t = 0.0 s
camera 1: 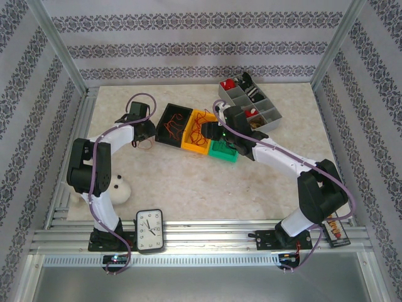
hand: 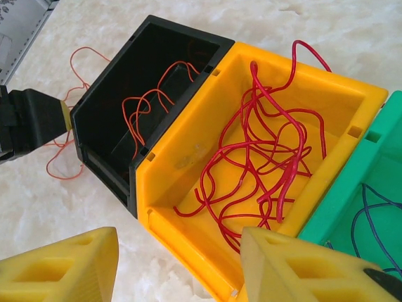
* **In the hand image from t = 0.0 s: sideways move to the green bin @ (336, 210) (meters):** 0.089 to the right
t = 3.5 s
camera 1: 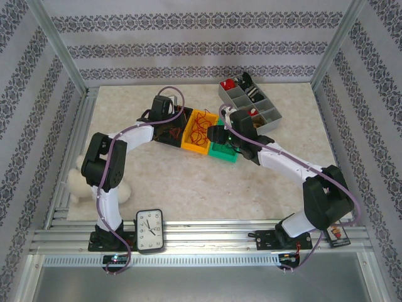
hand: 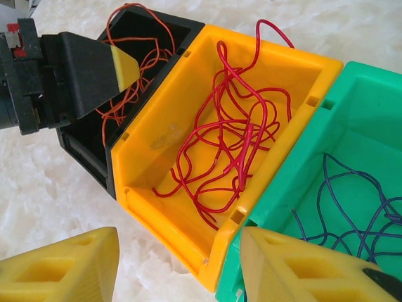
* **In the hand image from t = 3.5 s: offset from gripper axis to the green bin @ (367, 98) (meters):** 0.122 to the right and 0.018 up
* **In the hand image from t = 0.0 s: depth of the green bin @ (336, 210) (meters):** 0.155
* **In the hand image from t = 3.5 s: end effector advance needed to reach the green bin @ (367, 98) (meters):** 0.100
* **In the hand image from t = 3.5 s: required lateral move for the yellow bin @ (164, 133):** left
